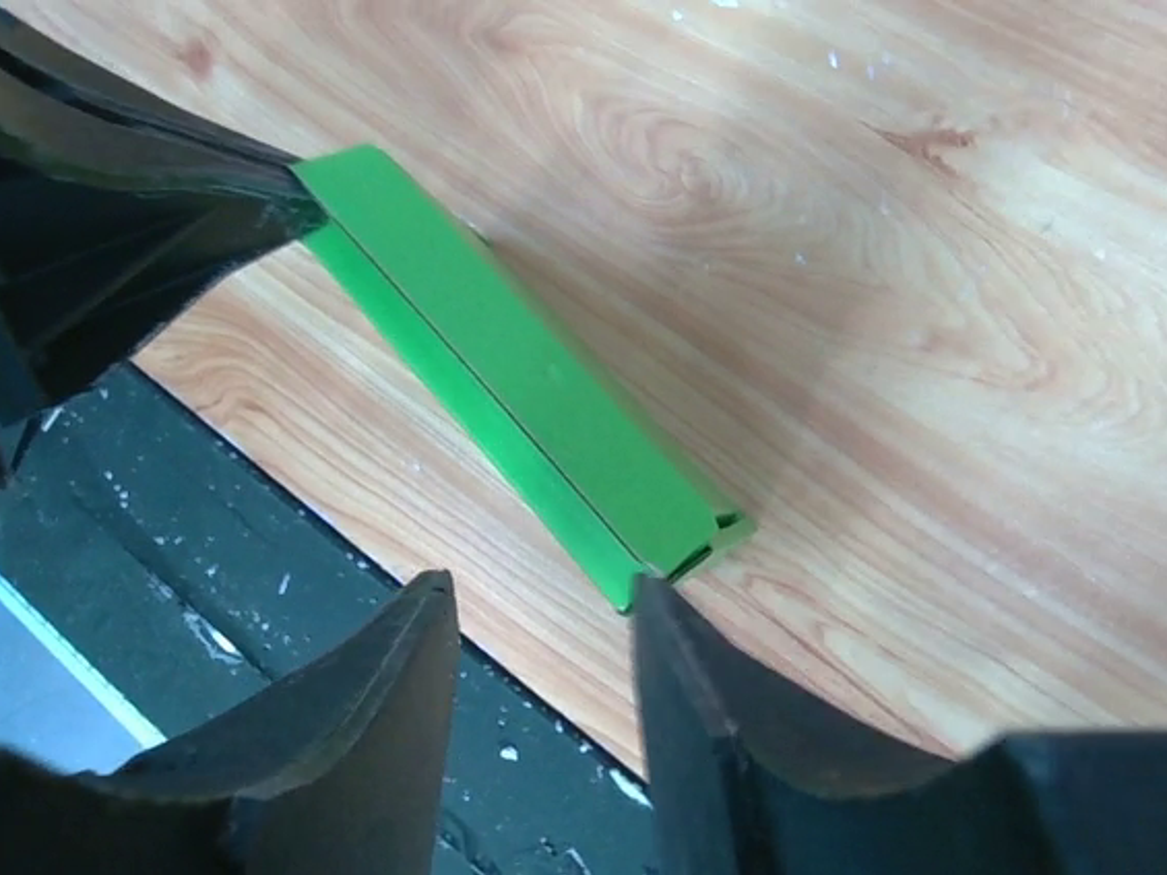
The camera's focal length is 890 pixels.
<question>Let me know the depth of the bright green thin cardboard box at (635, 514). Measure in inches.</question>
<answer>Around 7.0 inches</answer>
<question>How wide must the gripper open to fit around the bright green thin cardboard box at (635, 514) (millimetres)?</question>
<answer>Around 30 millimetres</answer>
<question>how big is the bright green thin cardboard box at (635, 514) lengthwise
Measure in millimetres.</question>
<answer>Around 126 millimetres</answer>
